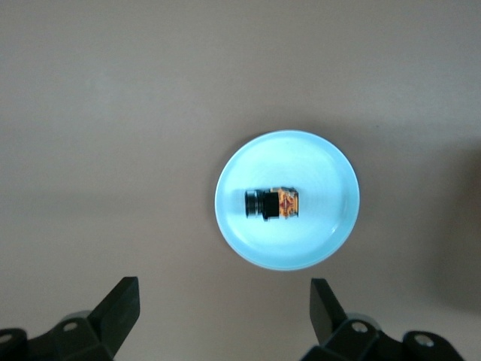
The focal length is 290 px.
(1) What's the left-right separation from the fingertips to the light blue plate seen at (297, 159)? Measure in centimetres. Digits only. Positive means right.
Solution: +8.1
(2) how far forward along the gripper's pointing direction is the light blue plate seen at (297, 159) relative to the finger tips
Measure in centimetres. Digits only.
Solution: 21.8
